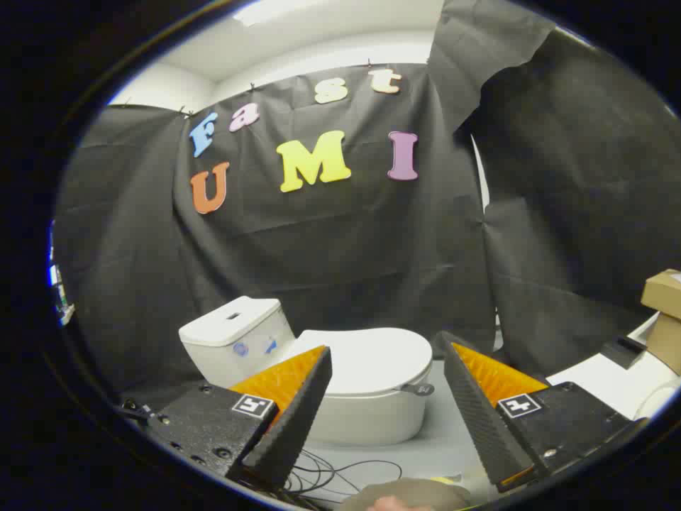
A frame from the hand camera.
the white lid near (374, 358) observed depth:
55 centimetres.
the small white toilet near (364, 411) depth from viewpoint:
40 centimetres.
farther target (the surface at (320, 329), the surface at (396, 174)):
The surface at (320, 329).
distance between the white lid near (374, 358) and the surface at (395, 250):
71 centimetres.
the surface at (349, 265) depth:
120 centimetres.
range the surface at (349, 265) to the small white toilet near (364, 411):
87 centimetres.
